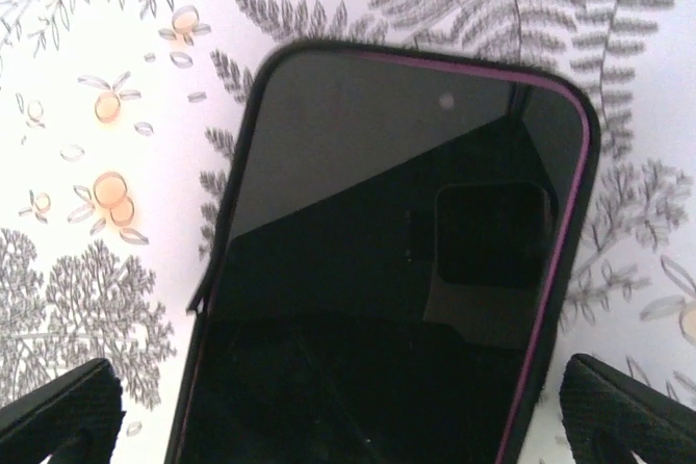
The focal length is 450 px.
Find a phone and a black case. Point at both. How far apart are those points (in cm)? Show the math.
Phone: pixel (378, 299), depth ~ 9.8 cm
Black case: pixel (307, 46), depth ~ 10.4 cm
Difference in the image plane ~ 6.0 cm
Depth difference = 10.4 - 9.8 = 0.6 cm
Straight-line distance = sqrt(difference in the image plane**2 + depth difference**2) = sqrt(6.0**2 + 0.6**2) = 6.0 cm
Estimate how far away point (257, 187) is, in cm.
10.5
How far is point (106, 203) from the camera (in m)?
0.128
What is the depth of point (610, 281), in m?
0.095
